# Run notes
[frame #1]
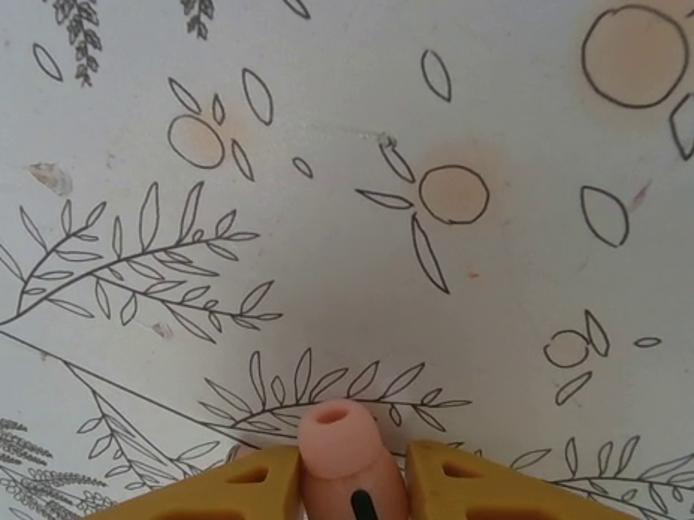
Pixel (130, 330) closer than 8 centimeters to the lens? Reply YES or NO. NO
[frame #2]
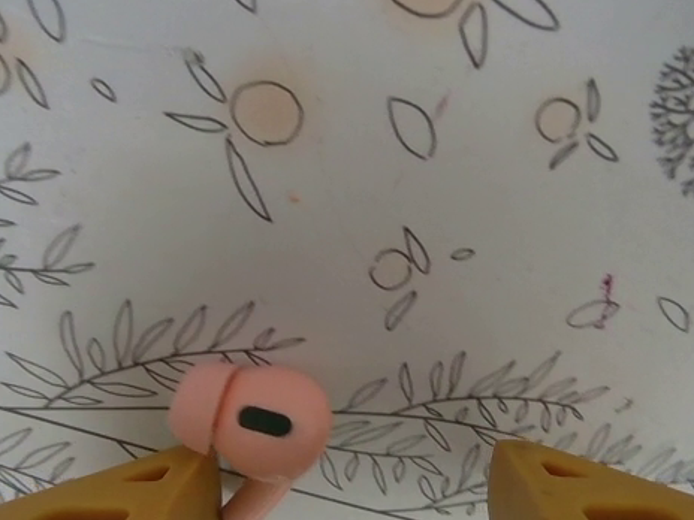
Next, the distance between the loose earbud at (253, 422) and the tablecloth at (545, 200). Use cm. I'd say 5 centimeters.
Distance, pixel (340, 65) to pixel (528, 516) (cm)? Looks like 6 centimeters.
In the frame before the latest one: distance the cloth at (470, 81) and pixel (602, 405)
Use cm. My estimate is 5 centimeters.
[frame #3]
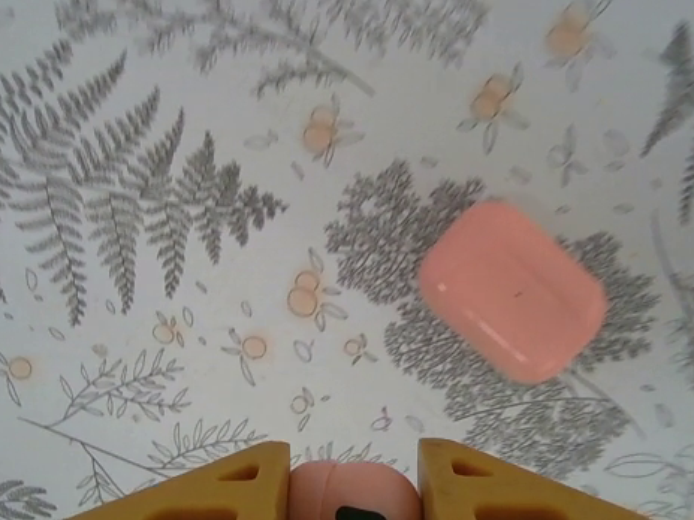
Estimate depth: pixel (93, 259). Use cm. Maybe 22 centimeters.
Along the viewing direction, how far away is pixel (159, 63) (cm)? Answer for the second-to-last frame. That's 7 centimeters.
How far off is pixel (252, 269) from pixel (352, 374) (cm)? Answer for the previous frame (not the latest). They're about 2 centimeters apart.
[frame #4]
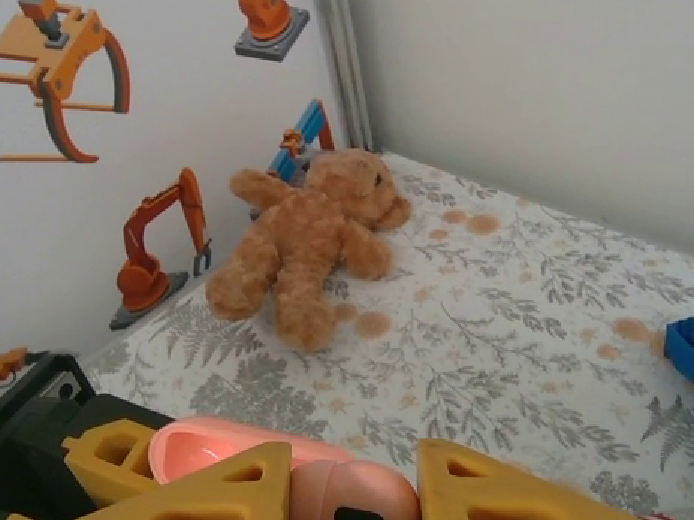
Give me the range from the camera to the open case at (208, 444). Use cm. Estimated at 16 centimeters.
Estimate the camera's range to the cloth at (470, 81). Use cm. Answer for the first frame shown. About 7 centimeters.
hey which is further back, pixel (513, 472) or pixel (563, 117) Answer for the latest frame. That would be pixel (563, 117).
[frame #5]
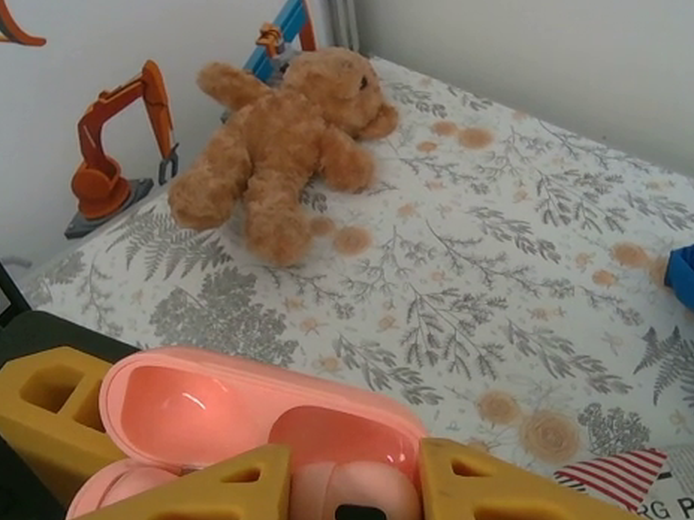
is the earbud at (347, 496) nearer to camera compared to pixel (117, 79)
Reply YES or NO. YES
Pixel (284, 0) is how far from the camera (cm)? Approximately 77 centimeters.
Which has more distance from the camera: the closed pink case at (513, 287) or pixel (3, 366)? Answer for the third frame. Pixel (3, 366) is deeper.
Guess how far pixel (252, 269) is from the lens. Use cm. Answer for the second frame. The depth is 8 centimeters.
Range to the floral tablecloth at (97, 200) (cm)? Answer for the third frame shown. That's 22 centimeters.
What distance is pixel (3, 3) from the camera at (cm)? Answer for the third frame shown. About 22 centimeters from the camera.
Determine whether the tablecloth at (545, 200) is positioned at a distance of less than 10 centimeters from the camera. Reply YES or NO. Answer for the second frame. YES
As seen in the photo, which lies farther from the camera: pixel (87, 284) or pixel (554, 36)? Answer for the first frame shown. Pixel (87, 284), it's more distant.
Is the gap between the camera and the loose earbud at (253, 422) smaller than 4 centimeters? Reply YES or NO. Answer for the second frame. NO
